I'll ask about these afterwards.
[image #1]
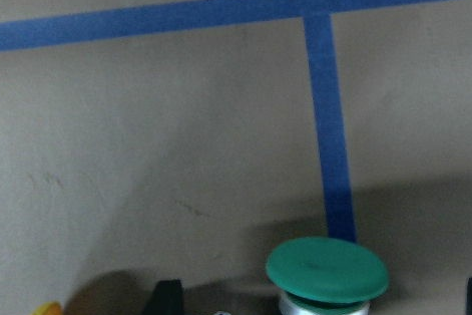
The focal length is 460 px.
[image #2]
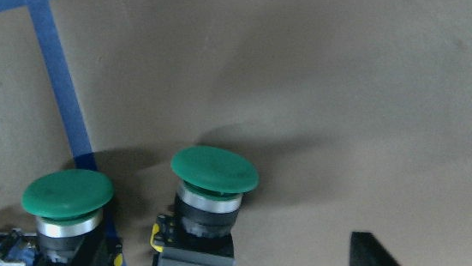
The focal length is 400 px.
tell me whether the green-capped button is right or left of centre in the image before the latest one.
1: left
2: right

2

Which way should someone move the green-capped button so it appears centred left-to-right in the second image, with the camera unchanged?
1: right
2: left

1

